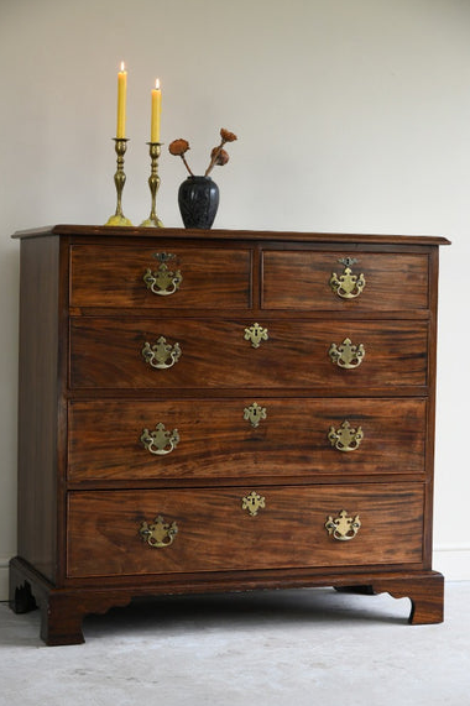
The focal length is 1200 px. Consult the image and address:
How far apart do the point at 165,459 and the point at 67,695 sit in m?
0.71

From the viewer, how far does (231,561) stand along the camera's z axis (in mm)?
3228

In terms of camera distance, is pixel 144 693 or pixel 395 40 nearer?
pixel 144 693

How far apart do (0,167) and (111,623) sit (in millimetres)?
1391

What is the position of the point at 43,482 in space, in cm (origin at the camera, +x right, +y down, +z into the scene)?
(-52, 35, 325)

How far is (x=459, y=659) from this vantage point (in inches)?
120

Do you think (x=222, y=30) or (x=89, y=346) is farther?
(x=222, y=30)

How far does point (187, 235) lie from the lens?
10.3 ft

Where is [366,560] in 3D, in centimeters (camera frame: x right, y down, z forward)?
(37, 58, 333)

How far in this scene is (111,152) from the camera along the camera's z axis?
3.70m

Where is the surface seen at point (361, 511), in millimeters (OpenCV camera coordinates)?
(352, 439, 3321)

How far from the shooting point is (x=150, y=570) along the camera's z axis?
3.17m

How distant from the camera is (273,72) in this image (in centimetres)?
382

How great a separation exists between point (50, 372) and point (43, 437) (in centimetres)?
20

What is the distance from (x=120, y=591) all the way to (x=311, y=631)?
56cm

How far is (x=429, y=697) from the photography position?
2729 mm

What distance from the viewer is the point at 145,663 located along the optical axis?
297 cm

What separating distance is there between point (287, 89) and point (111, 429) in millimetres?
1352

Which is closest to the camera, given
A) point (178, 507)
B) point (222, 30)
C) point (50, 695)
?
point (50, 695)

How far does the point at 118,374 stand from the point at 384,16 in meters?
1.61

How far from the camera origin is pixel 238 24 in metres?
3.78

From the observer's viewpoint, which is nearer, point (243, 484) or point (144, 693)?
point (144, 693)

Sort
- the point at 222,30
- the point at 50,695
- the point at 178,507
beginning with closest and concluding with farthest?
the point at 50,695
the point at 178,507
the point at 222,30
